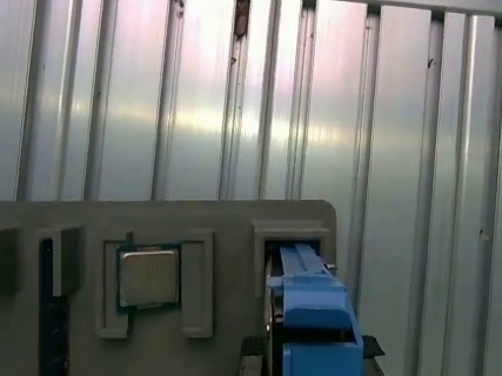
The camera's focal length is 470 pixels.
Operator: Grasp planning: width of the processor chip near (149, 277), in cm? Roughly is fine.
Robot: 3 cm
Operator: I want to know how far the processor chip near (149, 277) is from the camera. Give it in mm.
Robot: 258 mm
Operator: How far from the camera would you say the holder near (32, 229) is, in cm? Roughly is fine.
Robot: 26 cm
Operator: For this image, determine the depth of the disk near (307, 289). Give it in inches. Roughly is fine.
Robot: 5 in
